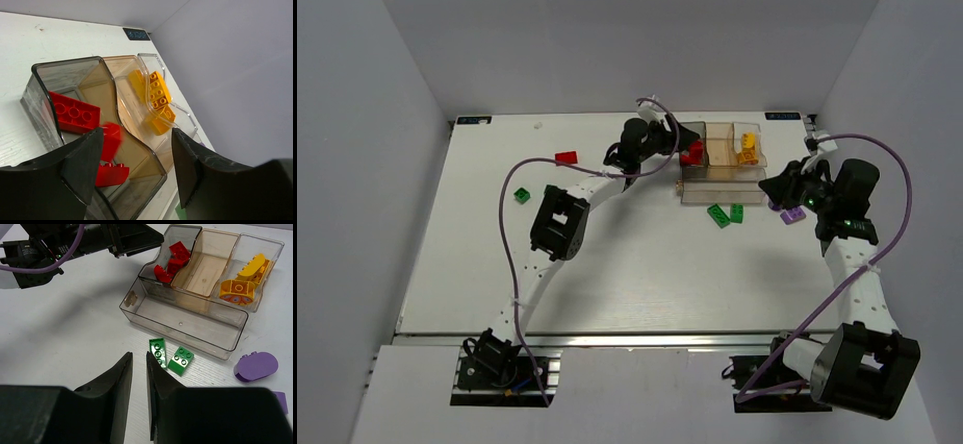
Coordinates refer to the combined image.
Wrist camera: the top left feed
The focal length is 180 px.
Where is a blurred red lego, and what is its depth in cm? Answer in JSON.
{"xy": [110, 140], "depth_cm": 19.0}
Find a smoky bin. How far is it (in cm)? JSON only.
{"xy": [68, 64], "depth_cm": 17.5}
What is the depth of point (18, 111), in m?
0.184
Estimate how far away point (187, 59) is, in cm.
53.5
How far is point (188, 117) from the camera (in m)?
0.338
